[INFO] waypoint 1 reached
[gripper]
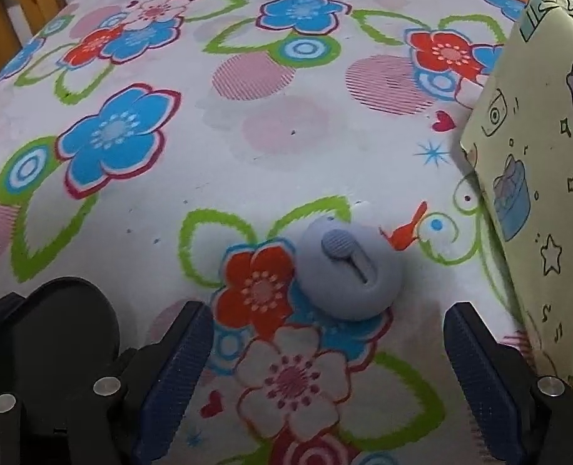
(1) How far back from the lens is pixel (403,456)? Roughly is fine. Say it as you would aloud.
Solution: Eleven centimetres
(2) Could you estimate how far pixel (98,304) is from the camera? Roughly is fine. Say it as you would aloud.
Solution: Fourteen centimetres
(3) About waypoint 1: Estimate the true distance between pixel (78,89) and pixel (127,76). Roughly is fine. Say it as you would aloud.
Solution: Four centimetres
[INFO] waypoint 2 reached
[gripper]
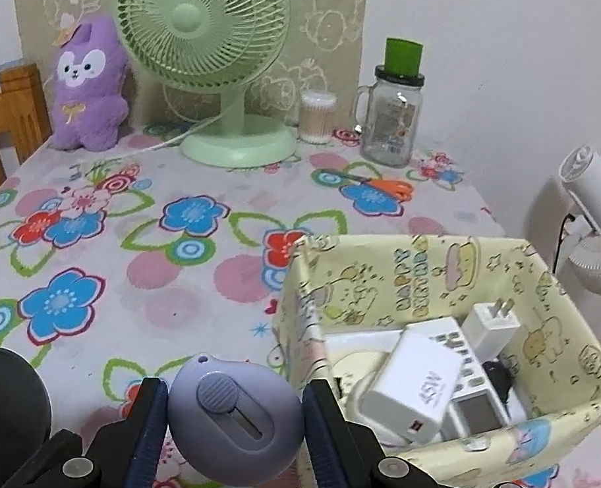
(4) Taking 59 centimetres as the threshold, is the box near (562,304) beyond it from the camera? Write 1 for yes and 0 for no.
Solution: 0
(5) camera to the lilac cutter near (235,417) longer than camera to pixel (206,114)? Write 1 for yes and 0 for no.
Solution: 0
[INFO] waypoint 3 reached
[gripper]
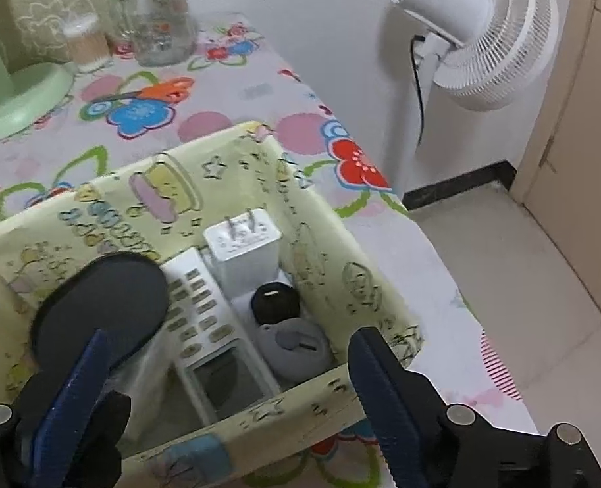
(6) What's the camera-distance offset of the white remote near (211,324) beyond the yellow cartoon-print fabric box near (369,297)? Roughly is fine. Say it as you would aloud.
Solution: Six centimetres
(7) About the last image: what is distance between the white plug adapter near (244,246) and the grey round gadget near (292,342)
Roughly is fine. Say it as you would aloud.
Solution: Six centimetres
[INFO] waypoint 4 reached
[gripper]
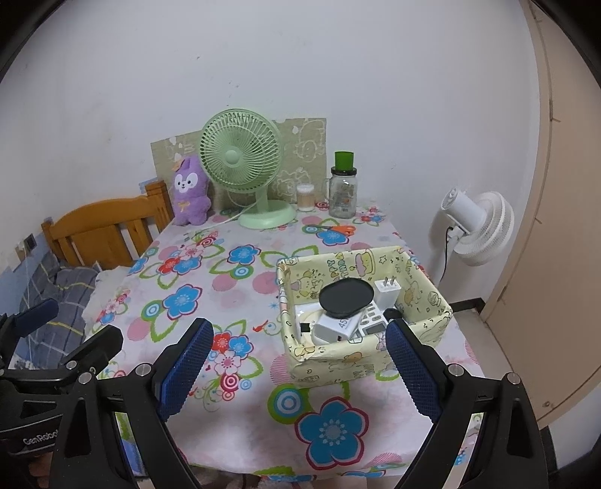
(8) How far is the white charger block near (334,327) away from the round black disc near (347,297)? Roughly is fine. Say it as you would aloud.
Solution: Four centimetres
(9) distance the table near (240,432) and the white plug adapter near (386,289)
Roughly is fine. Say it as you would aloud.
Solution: Twenty-eight centimetres
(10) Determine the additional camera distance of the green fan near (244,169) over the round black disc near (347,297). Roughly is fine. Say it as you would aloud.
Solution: Twenty-two centimetres
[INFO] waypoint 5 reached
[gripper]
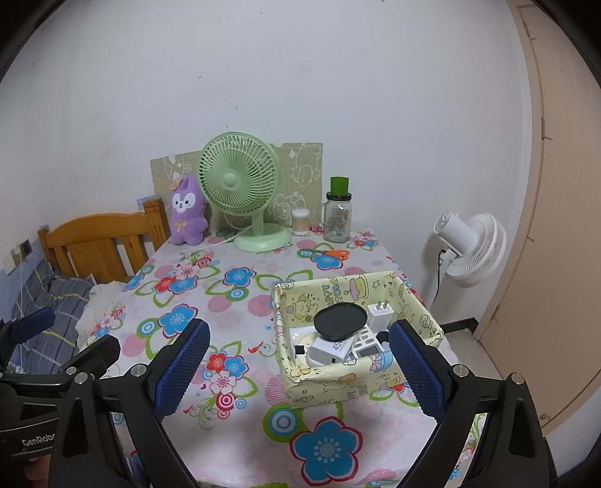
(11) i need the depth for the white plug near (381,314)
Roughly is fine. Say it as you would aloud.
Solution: Thirty-three centimetres
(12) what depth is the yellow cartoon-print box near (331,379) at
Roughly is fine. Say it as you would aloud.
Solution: Twenty-one centimetres
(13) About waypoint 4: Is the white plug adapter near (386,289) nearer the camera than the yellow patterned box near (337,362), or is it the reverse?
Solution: The yellow patterned box
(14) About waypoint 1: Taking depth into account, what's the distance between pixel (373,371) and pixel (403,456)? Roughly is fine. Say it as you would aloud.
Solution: Three centimetres
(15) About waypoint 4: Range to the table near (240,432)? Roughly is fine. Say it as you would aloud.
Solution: Twenty-one centimetres
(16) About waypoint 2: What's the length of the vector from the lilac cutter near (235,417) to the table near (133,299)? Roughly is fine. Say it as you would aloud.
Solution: Twenty-six centimetres
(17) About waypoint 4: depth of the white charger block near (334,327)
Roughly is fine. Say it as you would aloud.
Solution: Twenty-six centimetres
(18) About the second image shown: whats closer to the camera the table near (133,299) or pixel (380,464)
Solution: Pixel (380,464)
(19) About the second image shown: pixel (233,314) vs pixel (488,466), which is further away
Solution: Pixel (233,314)
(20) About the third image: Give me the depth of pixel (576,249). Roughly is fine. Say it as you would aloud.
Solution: One hundred six centimetres
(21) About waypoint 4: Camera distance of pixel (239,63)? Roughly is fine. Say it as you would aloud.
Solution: Forty-nine centimetres
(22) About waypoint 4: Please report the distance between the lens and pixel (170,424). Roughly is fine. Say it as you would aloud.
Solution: Twenty-one centimetres
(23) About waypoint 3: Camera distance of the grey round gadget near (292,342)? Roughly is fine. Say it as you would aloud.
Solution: Twenty-two centimetres
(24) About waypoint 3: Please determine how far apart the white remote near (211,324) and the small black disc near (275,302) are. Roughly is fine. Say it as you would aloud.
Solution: Four centimetres
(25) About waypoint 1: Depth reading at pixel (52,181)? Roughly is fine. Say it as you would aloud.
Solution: Twenty centimetres
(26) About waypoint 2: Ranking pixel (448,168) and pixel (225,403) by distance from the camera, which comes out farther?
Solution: Pixel (448,168)
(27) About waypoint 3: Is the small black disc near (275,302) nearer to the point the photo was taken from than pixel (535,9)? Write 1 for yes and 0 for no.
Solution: 1
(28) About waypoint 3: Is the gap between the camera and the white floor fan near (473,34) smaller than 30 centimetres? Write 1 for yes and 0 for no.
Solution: 0
